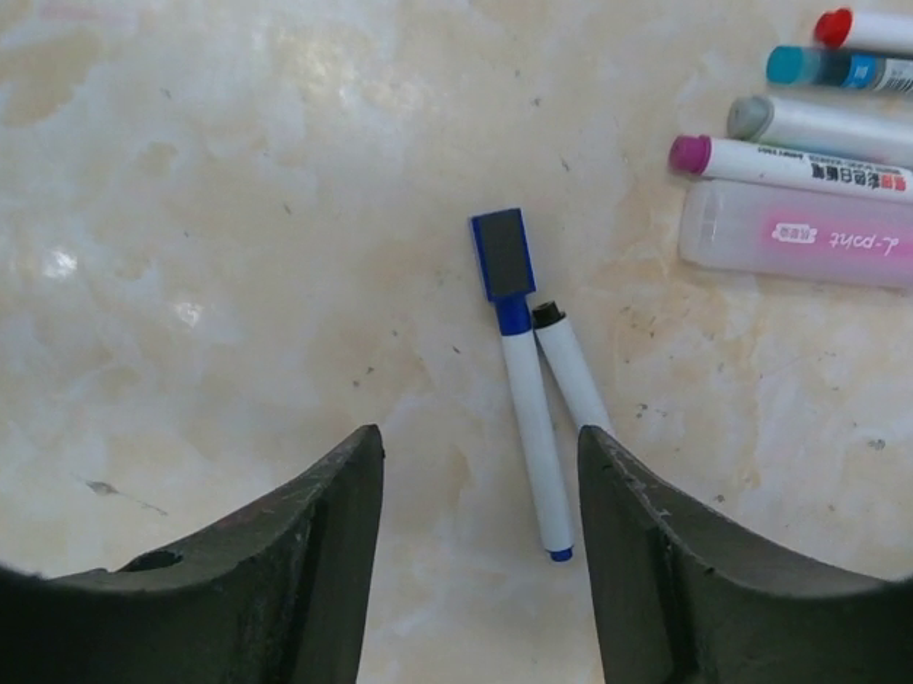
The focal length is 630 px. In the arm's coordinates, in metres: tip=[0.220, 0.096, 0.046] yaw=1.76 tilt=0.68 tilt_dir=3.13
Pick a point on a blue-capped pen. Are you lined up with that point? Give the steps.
Blue-capped pen: pixel (498, 229)
Where the gripper would land if lowered vertically: (463, 400)
Gap right in the picture ≈ 0.007 m
Gap up in the picture ≈ 0.049 m
Picture right, in the arm's axes = (cos(yaw), sin(yaw)) = (cos(1.76), sin(1.76)) = (-0.188, 0.982)
Picture up, in the arm's axes = (-sin(yaw), cos(yaw)) = (-0.982, -0.188)
Move = gap right * picture right + gap up * picture up = 0.007 * (-0.188, 0.982) + 0.049 * (-0.982, -0.188) = (-0.049, -0.002) m
Goal = tip + move = (0.220, 0.096) + (-0.049, -0.002) = (0.171, 0.094) m
Distance to move = sqrt((-0.049)^2 + (-0.002)^2) = 0.049 m
Lined up (within 0.02 m)? 0.049 >= 0.02, so no
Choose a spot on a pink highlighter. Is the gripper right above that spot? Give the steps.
Pink highlighter: pixel (811, 236)
Where the gripper would land if lowered vertically: (463, 400)
Gap right in the picture ≈ 0.094 m
Gap up in the picture ≈ 0.047 m
Picture right, in the arm's axes = (cos(yaw), sin(yaw)) = (cos(1.76), sin(1.76)) = (-0.188, 0.982)
Picture up, in the arm's axes = (-sin(yaw), cos(yaw)) = (-0.982, -0.188)
Move = gap right * picture right + gap up * picture up = 0.094 * (-0.188, 0.982) + 0.047 * (-0.982, -0.188) = (-0.064, 0.083) m
Goal = tip + move = (0.220, 0.096) + (-0.064, 0.083) = (0.156, 0.179) m
Distance to move = sqrt((-0.064)^2 + 0.083^2) = 0.105 m
Lined up (within 0.02 m)? 0.105 >= 0.02, so no
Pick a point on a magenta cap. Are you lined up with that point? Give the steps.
Magenta cap: pixel (690, 146)
Where the gripper would land if lowered vertically: (463, 400)
Gap right in the picture ≈ 0.060 m
Gap up in the picture ≈ 0.071 m
Picture right, in the arm's axes = (cos(yaw), sin(yaw)) = (cos(1.76), sin(1.76)) = (-0.188, 0.982)
Picture up, in the arm's axes = (-sin(yaw), cos(yaw)) = (-0.982, -0.188)
Move = gap right * picture right + gap up * picture up = 0.060 * (-0.188, 0.982) + 0.071 * (-0.982, -0.188) = (-0.081, 0.046) m
Goal = tip + move = (0.220, 0.096) + (-0.081, 0.046) = (0.139, 0.142) m
Distance to move = sqrt((-0.081)^2 + 0.046^2) = 0.093 m
Lined up (within 0.02 m)? 0.093 >= 0.02, so no
